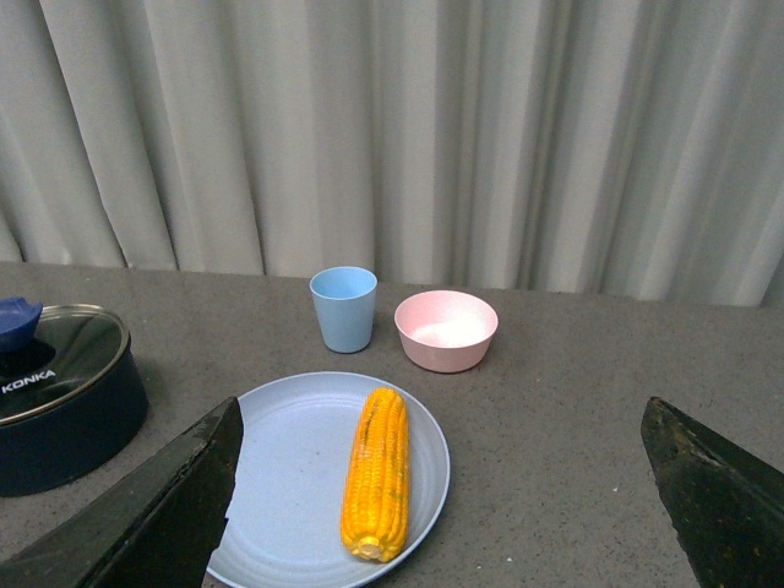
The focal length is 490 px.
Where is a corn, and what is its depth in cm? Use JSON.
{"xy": [374, 515], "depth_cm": 34.0}
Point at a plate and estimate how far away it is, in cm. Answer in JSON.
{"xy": [282, 535], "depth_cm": 36.9}
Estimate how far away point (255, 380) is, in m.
0.54
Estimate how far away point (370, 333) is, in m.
0.59
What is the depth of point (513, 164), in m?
0.63
